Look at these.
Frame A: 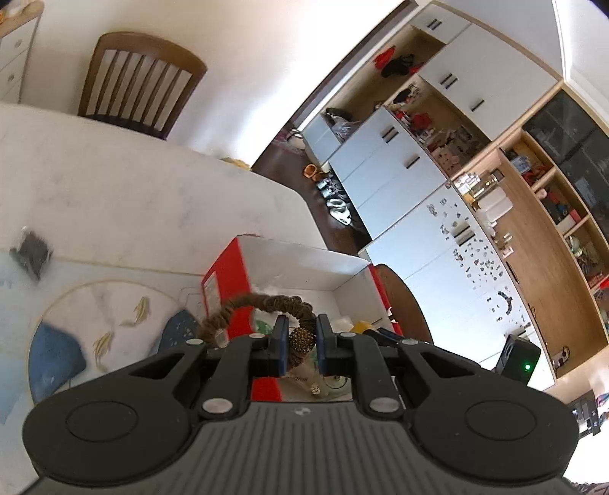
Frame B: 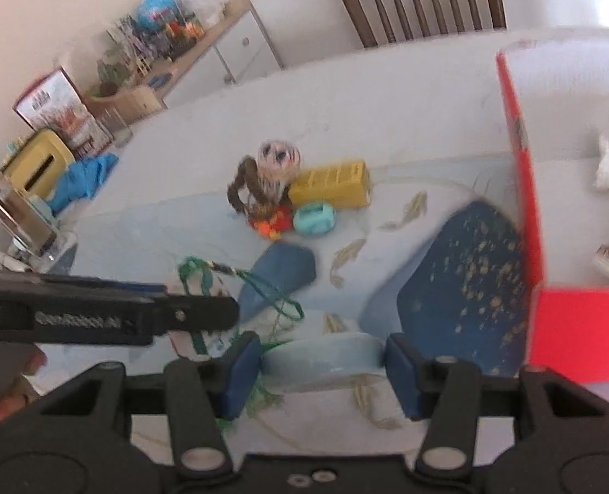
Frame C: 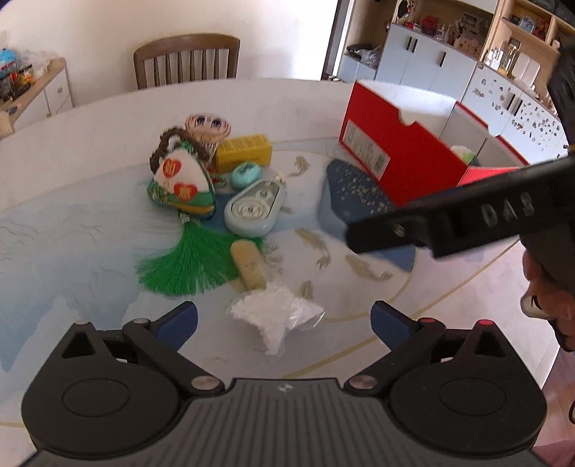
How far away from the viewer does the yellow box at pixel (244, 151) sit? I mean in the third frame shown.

Approximately 0.309 metres.

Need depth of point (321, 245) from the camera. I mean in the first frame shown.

Approximately 0.657 metres.

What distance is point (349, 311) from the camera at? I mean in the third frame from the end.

Approximately 0.538 metres.

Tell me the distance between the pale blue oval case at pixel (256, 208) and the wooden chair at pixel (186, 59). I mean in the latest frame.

Approximately 1.073 metres.

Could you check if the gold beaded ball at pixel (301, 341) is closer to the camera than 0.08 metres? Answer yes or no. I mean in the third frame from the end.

No.

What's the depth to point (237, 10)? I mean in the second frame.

Approximately 1.179 metres.

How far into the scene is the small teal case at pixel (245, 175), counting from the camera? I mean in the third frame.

Approximately 0.294 metres.

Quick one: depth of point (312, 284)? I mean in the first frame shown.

Approximately 0.512 metres.

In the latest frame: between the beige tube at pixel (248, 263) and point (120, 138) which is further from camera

Point (120, 138).

